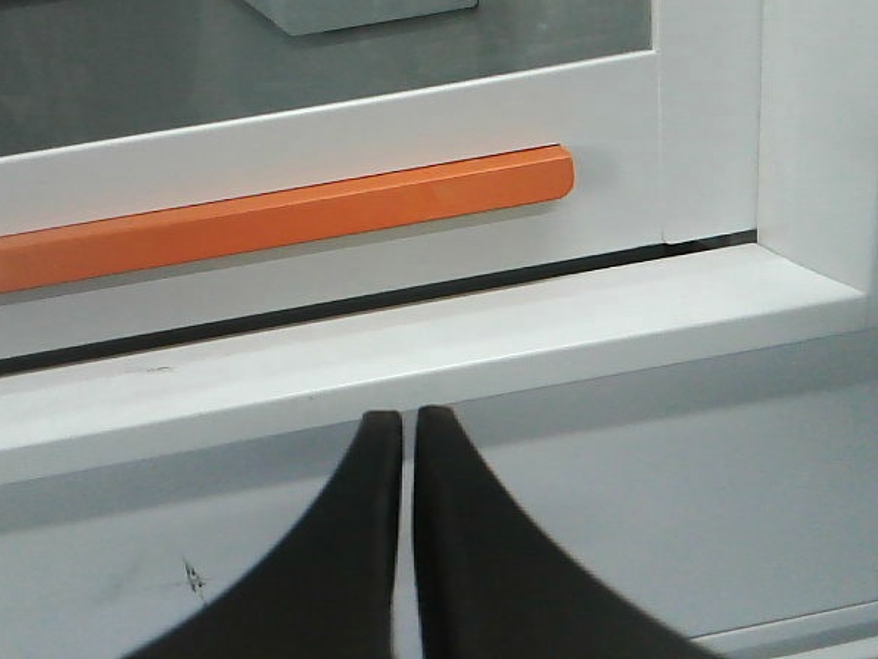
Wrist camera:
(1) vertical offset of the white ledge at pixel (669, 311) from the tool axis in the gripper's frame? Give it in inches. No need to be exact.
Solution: down: 3
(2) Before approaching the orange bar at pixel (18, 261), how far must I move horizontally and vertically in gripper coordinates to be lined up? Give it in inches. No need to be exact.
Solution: left: 7 and down: 2
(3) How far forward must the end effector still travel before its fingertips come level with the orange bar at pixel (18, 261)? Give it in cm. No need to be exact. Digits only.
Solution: 23
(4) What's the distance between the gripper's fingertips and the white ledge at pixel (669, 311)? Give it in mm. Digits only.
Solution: 279
